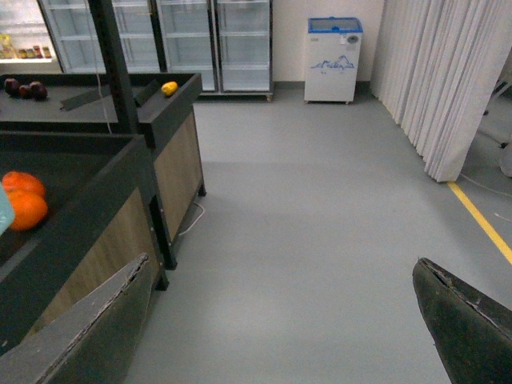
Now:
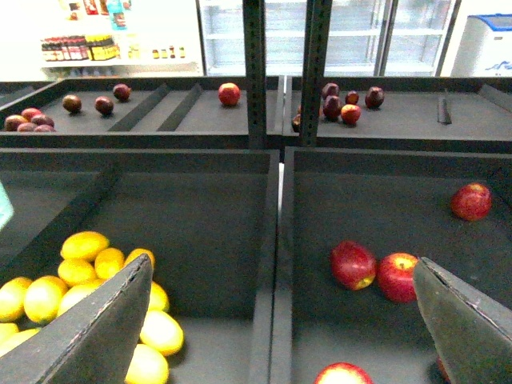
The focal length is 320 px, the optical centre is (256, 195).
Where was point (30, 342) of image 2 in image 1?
on the gripper
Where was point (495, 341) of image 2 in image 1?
on the gripper
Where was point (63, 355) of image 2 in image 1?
on the gripper
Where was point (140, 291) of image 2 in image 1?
on the gripper
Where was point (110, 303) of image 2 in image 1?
on the gripper
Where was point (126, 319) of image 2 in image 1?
on the gripper
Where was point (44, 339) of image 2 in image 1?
on the gripper
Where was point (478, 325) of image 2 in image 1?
on the gripper
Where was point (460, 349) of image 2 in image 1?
on the gripper
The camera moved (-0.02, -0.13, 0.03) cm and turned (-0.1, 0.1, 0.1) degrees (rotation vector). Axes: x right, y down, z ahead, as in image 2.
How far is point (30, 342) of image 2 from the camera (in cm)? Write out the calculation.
In image 1: it moves with the camera, so can't triangulate
Depth ≈ 6.4 cm
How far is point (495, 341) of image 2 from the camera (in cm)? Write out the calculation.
In image 1: it moves with the camera, so can't triangulate
Depth ≈ 7.0 cm
